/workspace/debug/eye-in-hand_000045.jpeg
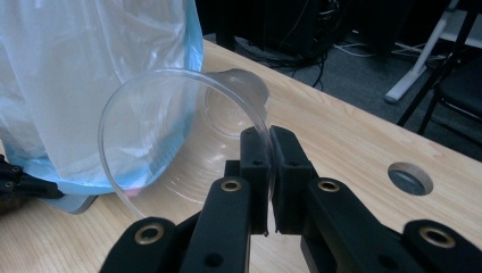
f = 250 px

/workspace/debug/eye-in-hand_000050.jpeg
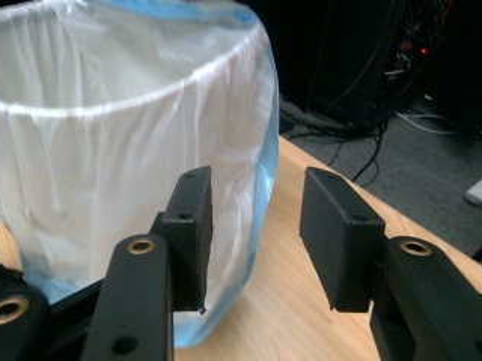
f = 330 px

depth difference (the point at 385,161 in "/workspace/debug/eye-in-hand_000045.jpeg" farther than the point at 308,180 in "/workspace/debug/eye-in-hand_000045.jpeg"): 24.2 centimeters.
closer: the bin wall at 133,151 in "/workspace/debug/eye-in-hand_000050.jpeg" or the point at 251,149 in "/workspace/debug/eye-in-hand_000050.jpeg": The bin wall at 133,151 in "/workspace/debug/eye-in-hand_000050.jpeg".
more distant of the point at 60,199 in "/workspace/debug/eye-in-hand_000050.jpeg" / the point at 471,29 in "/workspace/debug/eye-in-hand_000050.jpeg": The point at 471,29 in "/workspace/debug/eye-in-hand_000050.jpeg".
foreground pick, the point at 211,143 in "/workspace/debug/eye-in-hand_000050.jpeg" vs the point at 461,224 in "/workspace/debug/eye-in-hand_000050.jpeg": The point at 211,143 in "/workspace/debug/eye-in-hand_000050.jpeg".
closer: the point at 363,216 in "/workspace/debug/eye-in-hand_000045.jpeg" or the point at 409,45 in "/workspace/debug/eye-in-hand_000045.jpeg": The point at 363,216 in "/workspace/debug/eye-in-hand_000045.jpeg".
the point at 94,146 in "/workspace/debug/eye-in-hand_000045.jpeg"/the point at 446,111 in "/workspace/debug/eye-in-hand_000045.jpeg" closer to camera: The point at 94,146 in "/workspace/debug/eye-in-hand_000045.jpeg".
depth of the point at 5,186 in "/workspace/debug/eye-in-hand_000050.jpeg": 17.3 centimeters.
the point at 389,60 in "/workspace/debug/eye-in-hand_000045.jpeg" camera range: 166.2 centimeters.
